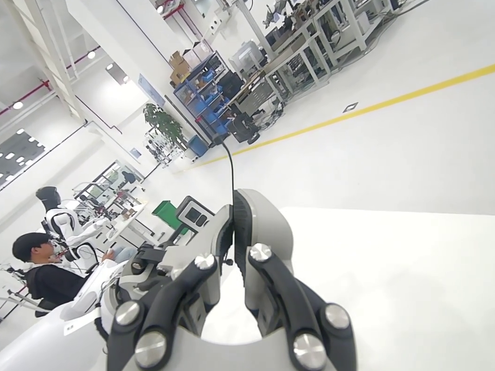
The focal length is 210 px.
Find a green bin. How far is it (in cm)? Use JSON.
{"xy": [165, 210], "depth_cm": 253.9}
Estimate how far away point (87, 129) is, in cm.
580.5
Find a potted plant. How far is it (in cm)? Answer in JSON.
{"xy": [159, 120], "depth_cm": 522.1}
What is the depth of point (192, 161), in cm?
549.3
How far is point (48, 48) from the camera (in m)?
4.16
